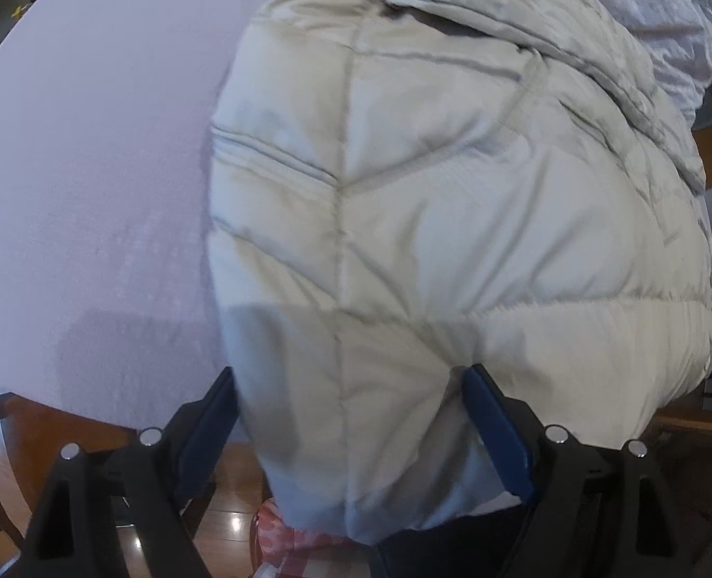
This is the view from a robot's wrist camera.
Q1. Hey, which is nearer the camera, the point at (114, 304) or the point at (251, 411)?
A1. point at (251, 411)

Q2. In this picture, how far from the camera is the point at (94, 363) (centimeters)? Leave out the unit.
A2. 10

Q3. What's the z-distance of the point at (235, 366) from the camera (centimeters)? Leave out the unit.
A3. 9

